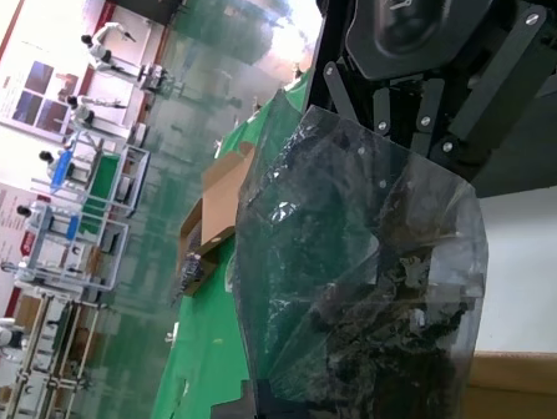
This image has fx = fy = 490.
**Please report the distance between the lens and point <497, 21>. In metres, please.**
0.22

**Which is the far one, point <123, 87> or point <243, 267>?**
point <123, 87>

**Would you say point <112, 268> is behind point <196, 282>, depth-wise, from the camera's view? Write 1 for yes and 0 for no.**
1

